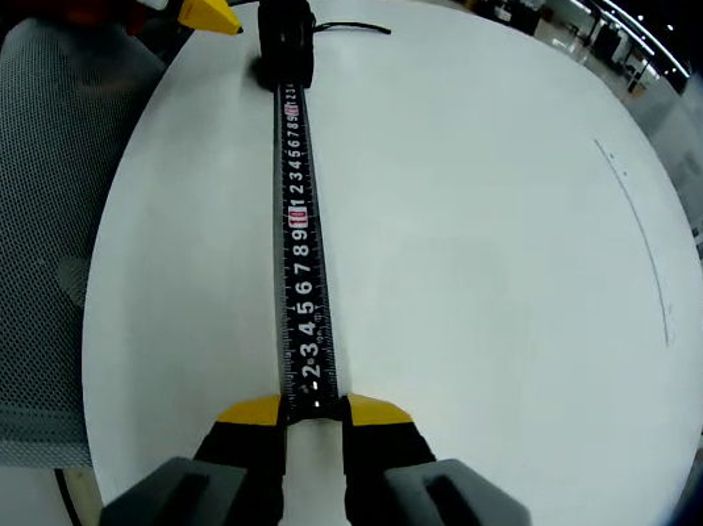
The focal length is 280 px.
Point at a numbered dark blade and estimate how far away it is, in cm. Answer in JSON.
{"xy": [310, 384], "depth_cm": 11.3}
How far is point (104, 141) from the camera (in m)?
0.190
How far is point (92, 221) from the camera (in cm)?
17.6
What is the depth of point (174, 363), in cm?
13.5
